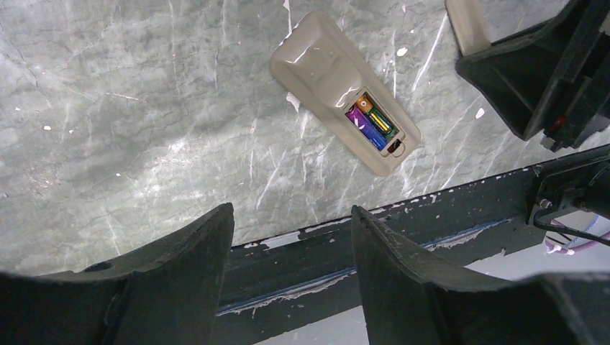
Could you tell me whether the remote would fit into a gap 2.5 cm wide? (yes/no)
No.

